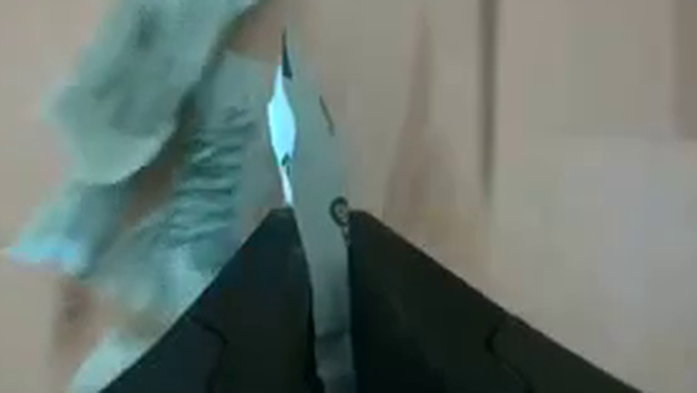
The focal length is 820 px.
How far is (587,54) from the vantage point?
16.5cm

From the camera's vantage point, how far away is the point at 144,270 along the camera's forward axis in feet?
0.532

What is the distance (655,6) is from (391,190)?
6.3 cm

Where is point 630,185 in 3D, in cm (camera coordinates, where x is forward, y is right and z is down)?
(16.2, 5.2, -0.3)

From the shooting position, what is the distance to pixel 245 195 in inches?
6.39

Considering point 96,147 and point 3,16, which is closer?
point 96,147

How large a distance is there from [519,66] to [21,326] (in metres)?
0.118

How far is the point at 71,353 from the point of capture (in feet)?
0.559

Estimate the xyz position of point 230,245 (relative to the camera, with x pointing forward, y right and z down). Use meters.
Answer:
(0.161, -0.024, 0.009)

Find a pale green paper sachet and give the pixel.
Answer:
[300, 147]

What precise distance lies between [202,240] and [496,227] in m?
0.057

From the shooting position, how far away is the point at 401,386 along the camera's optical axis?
76 millimetres

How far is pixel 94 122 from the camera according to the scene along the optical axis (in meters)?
0.154

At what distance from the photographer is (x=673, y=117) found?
6.38 inches

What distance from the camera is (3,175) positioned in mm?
177

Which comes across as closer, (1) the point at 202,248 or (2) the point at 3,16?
(1) the point at 202,248

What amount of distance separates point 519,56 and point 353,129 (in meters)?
0.036
